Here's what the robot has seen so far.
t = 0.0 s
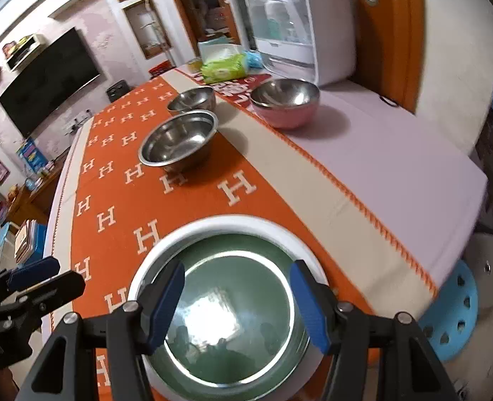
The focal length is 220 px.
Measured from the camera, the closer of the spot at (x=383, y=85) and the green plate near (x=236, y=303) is the green plate near (x=236, y=303).
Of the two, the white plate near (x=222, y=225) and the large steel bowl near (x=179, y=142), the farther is the large steel bowl.
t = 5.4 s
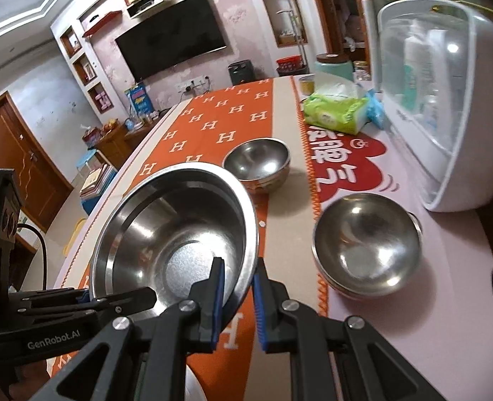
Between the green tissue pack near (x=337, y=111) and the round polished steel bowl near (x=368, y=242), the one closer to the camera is the round polished steel bowl.
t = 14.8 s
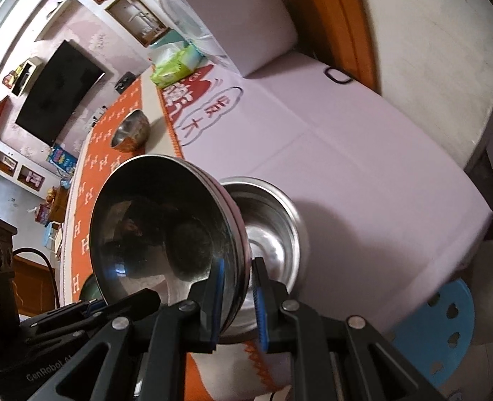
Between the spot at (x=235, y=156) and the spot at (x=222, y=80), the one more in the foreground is the spot at (x=235, y=156).
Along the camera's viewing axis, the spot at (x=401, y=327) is 12.6 cm out.
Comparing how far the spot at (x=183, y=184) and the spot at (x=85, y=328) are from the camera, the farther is the spot at (x=183, y=184).
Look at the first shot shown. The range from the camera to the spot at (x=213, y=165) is 35.2 cm.
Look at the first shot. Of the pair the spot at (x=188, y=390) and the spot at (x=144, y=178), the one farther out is the spot at (x=144, y=178).
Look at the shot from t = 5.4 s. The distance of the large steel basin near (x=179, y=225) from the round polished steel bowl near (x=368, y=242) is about 20.3 cm.
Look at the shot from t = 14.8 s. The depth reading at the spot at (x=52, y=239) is 169.3 cm.
